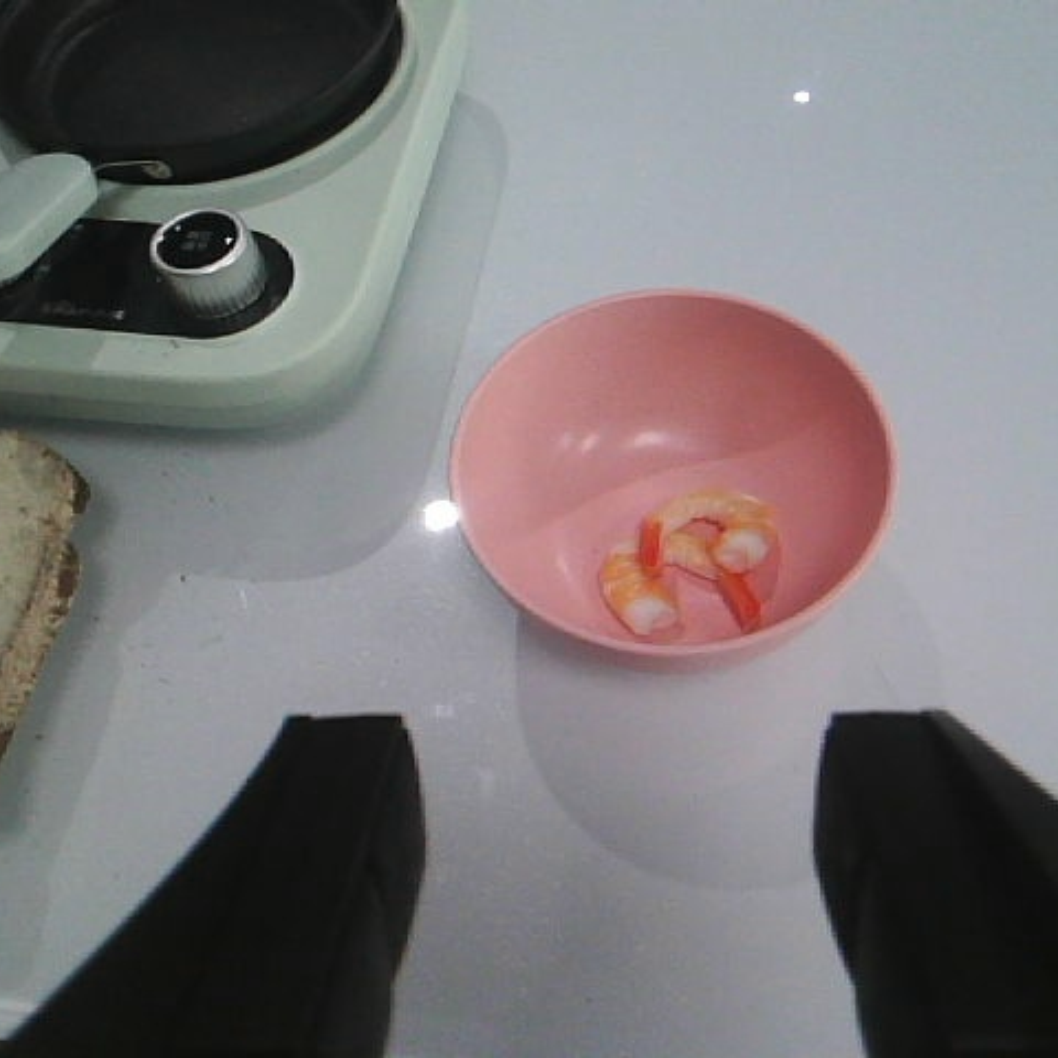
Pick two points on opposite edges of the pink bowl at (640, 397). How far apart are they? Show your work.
Physical size ~ 13.1 cm
Edges: (450, 474), (893, 474)
Apparent size = 893 - 450 = 443 px
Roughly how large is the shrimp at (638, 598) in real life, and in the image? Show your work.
Physical size ~ 3.0 cm
Edges: (604, 561), (666, 627)
Apparent size = sqrt((666 - 604)**2 + (627 - 561)**2) = 91 px
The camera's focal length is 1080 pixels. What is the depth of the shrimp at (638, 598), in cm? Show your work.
Distance from the camera = focal length * physical size / apparent size = 1080 * 3.0 / 91 = 35.6 cm
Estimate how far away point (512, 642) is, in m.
0.36
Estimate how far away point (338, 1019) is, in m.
0.08
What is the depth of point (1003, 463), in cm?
39.1
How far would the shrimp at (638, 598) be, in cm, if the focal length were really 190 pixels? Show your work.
Distance from the camera = focal length * physical size / apparent size = 190 * 3.0 / 91 = 6.3 cm
